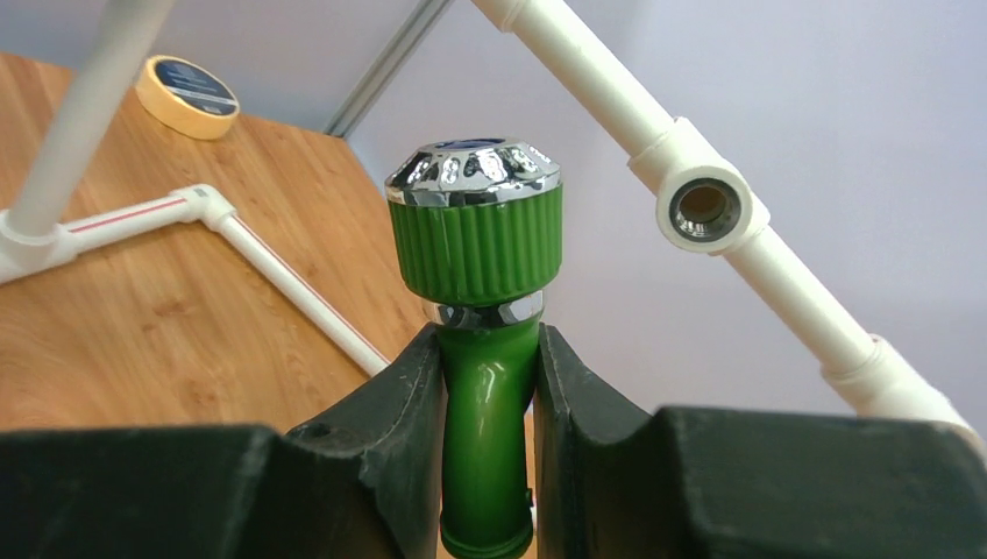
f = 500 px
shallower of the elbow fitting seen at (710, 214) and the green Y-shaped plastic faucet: green Y-shaped plastic faucet
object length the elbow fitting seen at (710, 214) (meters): 0.059
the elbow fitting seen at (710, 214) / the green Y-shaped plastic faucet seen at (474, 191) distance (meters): 0.151
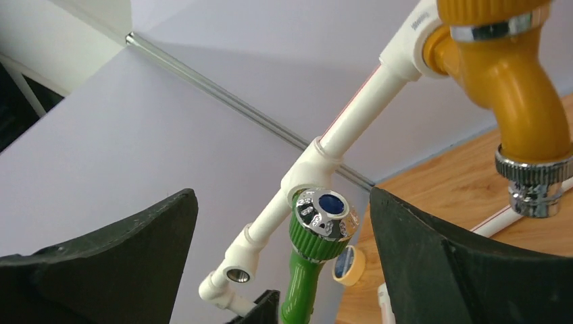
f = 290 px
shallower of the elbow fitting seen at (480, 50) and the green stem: elbow fitting
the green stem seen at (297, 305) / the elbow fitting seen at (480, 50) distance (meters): 0.164
